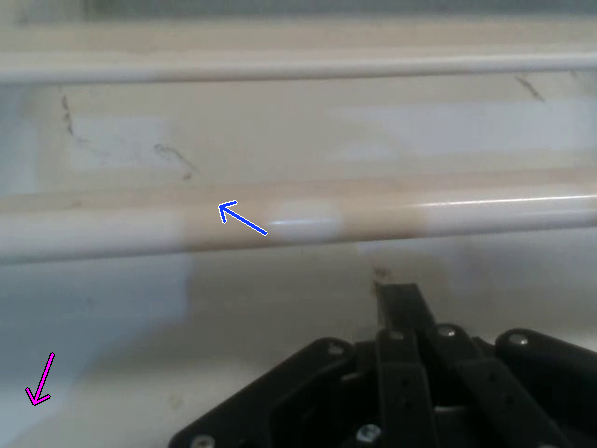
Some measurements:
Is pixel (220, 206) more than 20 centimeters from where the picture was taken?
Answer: No
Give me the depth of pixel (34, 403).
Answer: Approx. 24.1 centimeters
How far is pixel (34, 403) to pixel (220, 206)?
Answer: Approx. 15.0 centimeters
